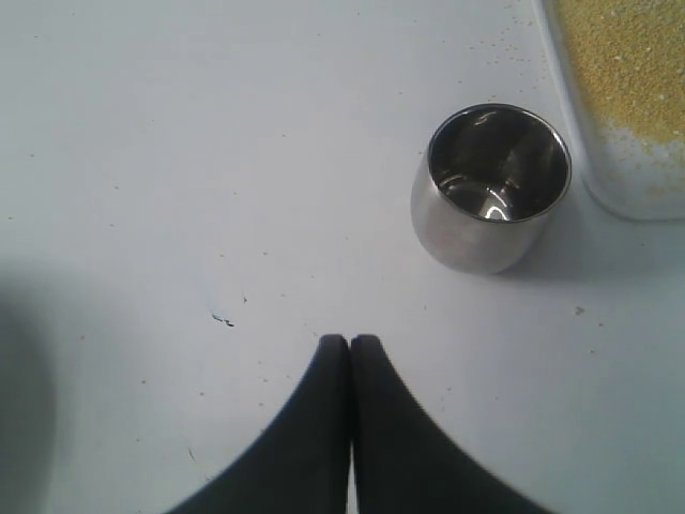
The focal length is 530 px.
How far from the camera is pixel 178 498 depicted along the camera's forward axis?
259 millimetres

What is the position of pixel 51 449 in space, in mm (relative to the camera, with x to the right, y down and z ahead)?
(-146, 110, 270)

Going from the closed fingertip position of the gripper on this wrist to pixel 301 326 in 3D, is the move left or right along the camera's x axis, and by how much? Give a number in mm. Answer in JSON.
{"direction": "left", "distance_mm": 24}

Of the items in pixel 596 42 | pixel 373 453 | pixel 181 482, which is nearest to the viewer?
pixel 373 453

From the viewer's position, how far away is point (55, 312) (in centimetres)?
30.2

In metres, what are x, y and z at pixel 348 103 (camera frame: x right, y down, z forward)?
(0.005, -0.090, 0.365)

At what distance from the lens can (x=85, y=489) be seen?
26.1 centimetres

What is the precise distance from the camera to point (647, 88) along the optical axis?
1.188 feet

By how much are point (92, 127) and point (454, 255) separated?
25.5 cm

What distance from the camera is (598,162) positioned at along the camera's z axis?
1.105 feet

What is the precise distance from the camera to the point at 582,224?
0.32 meters

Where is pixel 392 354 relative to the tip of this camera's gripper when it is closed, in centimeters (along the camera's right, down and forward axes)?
(2.7, 3.5, 16.9)

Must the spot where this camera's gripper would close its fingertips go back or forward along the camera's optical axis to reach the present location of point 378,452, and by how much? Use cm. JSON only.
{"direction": "back", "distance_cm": 4.7}

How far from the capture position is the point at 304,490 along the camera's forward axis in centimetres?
6.3

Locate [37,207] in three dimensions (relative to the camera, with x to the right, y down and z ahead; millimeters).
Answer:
(-189, -16, 333)

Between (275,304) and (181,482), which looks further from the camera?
(275,304)

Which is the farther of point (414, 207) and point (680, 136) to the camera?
point (680, 136)

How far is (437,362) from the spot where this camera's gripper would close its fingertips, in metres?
0.18

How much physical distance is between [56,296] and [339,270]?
16.4 centimetres

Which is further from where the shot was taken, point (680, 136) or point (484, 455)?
point (680, 136)

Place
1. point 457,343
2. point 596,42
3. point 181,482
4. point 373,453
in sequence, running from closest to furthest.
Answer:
point 373,453 < point 181,482 < point 457,343 < point 596,42

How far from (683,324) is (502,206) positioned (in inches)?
4.59

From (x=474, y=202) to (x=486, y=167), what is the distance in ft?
0.08

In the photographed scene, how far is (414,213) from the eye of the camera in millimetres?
295

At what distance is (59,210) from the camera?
1.087 feet

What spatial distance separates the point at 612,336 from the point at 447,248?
0.11 meters

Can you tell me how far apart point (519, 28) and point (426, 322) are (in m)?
0.24
